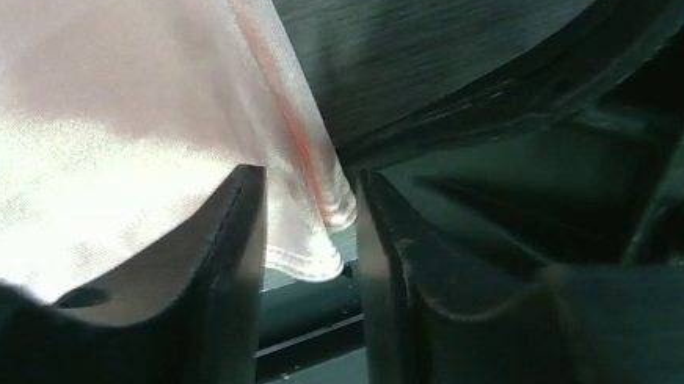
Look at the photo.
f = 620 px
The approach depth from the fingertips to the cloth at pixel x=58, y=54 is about 1.0 in.
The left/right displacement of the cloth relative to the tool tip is 2.4 in to the left.
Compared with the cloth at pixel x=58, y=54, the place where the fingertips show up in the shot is lower.
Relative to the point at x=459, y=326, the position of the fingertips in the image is higher.
